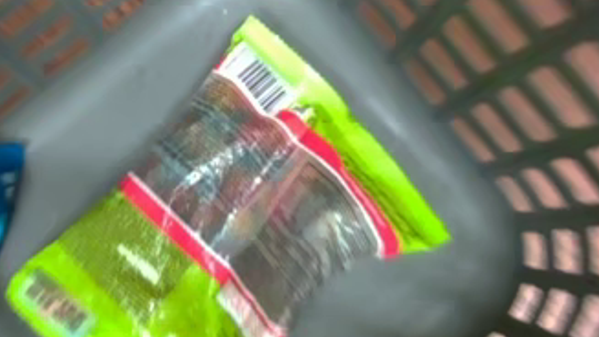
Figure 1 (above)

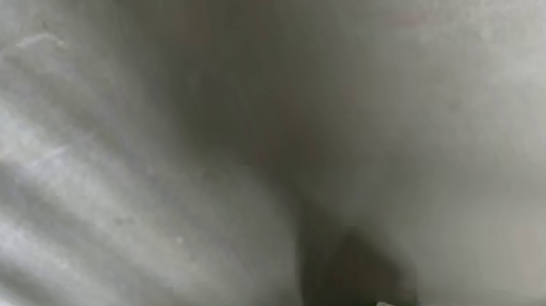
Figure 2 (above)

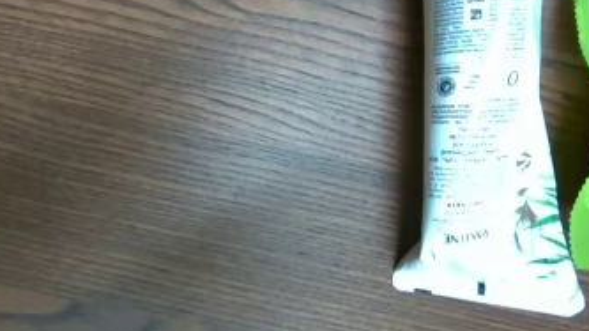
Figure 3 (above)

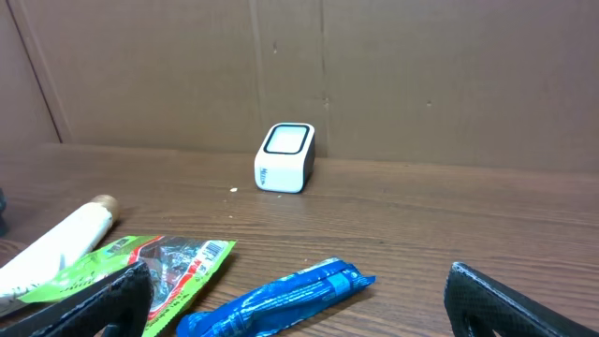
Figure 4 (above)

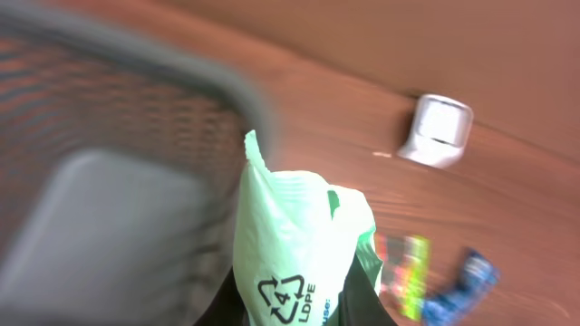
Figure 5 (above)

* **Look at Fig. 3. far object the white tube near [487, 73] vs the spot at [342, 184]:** the spot at [342, 184]
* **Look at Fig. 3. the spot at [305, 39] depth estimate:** 27 cm
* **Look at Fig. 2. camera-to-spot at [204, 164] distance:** 8 cm
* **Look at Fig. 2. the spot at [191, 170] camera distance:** 8 cm
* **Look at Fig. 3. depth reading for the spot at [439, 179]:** 25 cm
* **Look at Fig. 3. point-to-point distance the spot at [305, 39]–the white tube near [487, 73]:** 8 cm
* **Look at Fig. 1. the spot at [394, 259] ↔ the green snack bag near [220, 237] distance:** 9 cm
